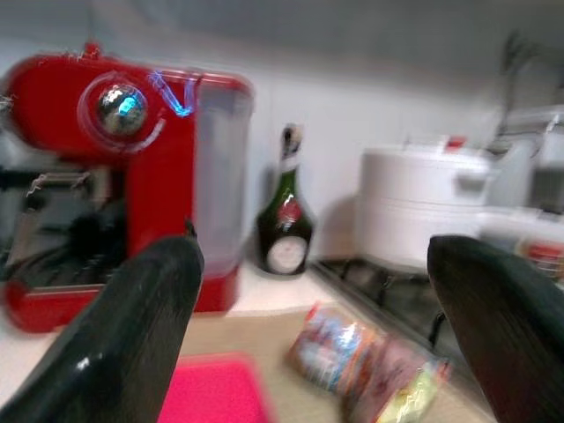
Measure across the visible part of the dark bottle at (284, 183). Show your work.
True size ≈ 23.3 cm
Edges: (284, 129), (284, 274)
Apparent size = 274 - 129 = 145 px
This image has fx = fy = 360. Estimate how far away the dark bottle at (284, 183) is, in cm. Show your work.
Distance from the camera = focal length · true size / apparent size = 360 · 23.3 / 145 = 57.8 cm
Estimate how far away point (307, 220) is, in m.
0.59
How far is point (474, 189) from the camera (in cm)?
49.7
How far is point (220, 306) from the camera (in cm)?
43.3
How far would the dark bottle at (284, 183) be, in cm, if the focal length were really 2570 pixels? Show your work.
Distance from the camera = focal length · true size / apparent size = 2570 · 23.3 / 145 = 413.0 cm
